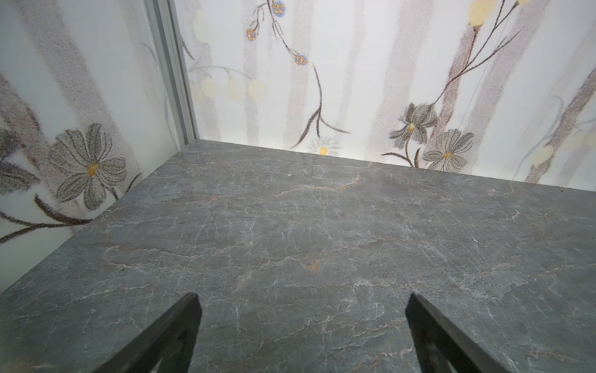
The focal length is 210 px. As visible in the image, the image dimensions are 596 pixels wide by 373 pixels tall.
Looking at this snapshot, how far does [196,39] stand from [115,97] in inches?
7.06

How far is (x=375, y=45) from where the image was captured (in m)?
0.390

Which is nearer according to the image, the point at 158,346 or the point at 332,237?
the point at 158,346

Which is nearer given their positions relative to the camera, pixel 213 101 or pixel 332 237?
pixel 332 237

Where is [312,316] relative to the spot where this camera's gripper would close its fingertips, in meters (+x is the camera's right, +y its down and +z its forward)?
(0.008, 0.067, 0.104)

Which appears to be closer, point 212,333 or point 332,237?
point 212,333

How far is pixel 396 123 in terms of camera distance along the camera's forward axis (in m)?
0.457

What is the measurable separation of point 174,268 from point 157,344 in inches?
7.23

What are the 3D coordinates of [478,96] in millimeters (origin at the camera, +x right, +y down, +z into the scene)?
(351, -166, 422)

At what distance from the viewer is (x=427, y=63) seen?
1.309 feet

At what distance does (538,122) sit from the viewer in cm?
43.7

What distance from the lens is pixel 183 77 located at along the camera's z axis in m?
0.426

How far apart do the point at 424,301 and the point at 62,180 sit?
15.70 inches

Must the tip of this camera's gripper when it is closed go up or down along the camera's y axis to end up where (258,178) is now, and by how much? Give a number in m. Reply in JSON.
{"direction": "up", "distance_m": 0.060}

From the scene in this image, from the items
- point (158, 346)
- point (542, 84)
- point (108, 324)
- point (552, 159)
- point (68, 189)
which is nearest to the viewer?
point (158, 346)

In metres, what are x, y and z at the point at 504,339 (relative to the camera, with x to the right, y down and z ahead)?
(0.190, 0.139, 0.198)

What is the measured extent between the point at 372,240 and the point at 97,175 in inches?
15.86

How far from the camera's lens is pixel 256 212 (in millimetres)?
300

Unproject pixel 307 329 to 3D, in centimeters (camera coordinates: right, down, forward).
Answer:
(0.2, 12.3, 18.9)

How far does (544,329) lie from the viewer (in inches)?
8.26

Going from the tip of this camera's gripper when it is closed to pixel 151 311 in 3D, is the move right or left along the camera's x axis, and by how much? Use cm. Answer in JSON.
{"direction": "left", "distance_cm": 13.7}

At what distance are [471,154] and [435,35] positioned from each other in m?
0.257

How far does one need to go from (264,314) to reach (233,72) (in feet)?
1.357

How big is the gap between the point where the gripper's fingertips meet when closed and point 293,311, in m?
0.123

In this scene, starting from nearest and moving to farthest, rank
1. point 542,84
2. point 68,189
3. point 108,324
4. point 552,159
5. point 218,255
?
point 108,324
point 218,255
point 68,189
point 542,84
point 552,159

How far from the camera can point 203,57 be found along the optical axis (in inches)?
16.35

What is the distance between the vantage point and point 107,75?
304mm
